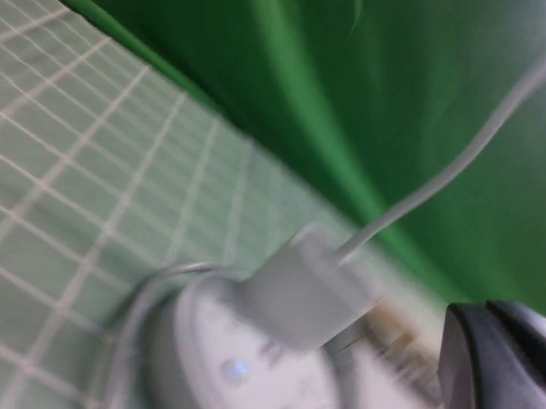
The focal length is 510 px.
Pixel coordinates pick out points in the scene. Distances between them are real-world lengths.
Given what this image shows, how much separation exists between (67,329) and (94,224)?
0.091 meters

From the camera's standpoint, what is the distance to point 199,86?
0.644 metres

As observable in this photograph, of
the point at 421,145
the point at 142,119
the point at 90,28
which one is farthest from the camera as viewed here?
the point at 421,145

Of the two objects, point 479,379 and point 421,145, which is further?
point 421,145

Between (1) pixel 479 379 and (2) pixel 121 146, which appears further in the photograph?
(2) pixel 121 146

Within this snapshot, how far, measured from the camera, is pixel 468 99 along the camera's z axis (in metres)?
0.643

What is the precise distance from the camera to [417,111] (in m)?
0.655

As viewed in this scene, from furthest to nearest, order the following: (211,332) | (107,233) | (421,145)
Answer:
(421,145)
(107,233)
(211,332)

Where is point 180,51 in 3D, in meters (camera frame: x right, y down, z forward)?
(-0.110, -0.184, 0.623)

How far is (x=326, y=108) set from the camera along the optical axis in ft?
2.159

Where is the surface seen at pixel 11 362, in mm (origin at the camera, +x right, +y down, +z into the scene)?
(-118, 72, 236)

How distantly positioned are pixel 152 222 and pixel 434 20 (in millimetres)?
423

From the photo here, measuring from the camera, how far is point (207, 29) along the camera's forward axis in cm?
60.9

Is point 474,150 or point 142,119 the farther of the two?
point 142,119

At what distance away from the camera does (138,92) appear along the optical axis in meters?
0.539

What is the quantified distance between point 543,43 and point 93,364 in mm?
598

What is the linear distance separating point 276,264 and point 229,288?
0.037 metres

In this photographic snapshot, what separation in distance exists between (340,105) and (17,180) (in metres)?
0.429

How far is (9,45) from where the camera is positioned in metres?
0.429

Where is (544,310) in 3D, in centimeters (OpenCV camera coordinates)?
(41.3, 16.2, 77.2)

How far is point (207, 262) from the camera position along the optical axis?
40.2 centimetres

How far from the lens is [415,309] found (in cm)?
69.0

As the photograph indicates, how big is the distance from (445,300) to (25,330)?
64.6 centimetres
